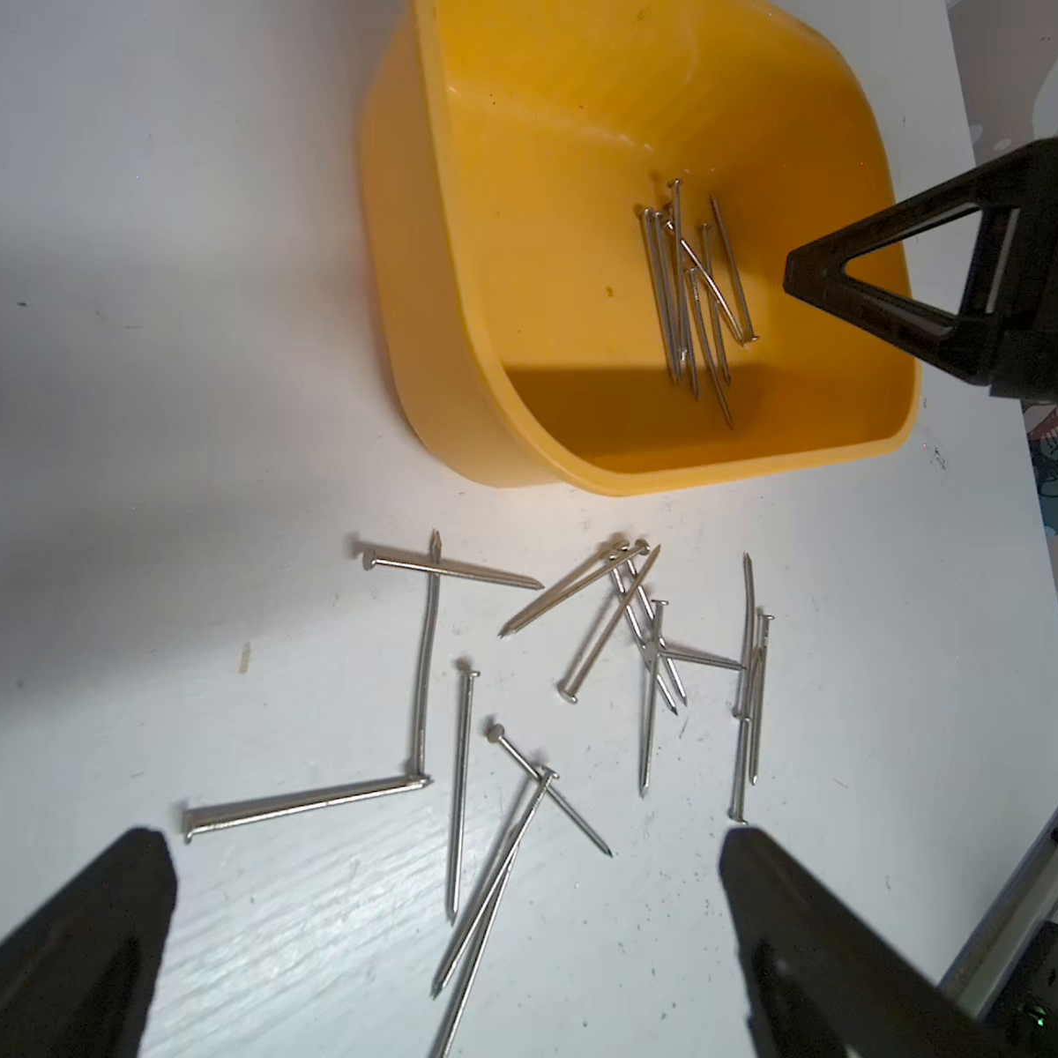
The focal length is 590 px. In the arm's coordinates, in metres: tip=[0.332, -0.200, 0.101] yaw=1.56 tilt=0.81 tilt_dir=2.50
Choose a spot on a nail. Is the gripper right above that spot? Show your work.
Nail: pixel (217, 817)
Where the gripper would land: (286, 749)
Error right in the image ≈ -0.018 m
Error up in the image ≈ -0.014 m
Image right, in the arm's axes = (cos(yaw), sin(yaw)) = (cos(1.56), sin(1.56)) = (0.011, 1.000)
Image up, in the arm's axes = (-sin(yaw), cos(yaw)) = (-1.000, 0.011)
Move = error right × image right + error up × image up = -0.018 × (0.011, 1.000) + (-0.014) × (-1.000, 0.011) = (0.014, -0.018) m
New position = tip + move = (0.332, -0.200) + (0.014, -0.018) = (0.346, -0.218) m
Length of the move = √(0.014² + (-0.018)²) = 0.023 m
Lined up (within 0.02 m)? 0.023 ≥ 0.02, so no
